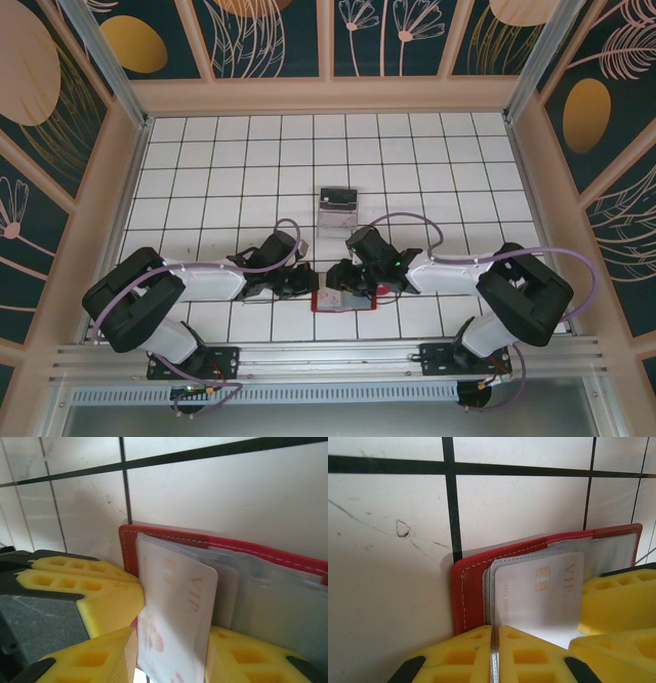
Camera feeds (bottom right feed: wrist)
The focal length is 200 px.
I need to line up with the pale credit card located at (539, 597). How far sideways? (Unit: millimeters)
Estimate: 22mm right.
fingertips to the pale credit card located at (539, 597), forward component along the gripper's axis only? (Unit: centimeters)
1.3cm along the approach axis.
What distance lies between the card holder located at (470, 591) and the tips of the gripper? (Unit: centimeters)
2.7cm away.
